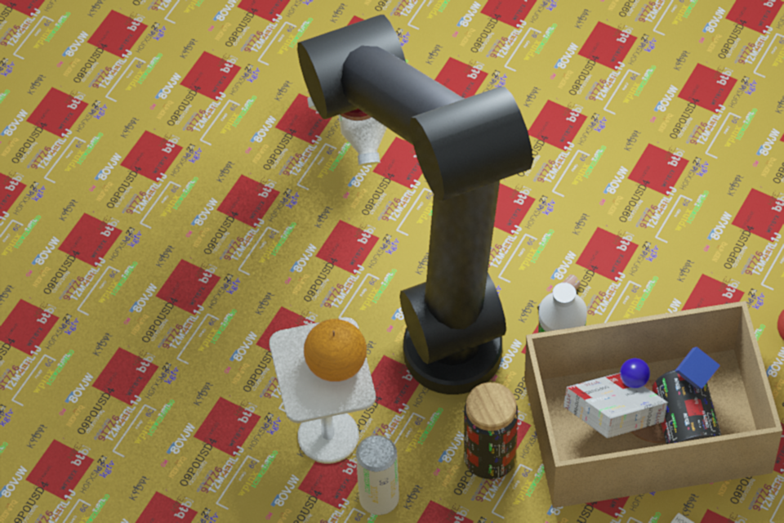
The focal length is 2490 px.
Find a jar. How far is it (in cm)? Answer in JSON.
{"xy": [490, 431], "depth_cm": 323.5}
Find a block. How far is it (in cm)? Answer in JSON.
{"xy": [697, 368], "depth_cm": 329.0}
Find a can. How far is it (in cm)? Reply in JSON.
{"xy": [686, 409], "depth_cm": 330.8}
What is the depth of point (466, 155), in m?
2.879
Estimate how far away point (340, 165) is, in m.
3.626
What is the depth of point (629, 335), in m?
3.362
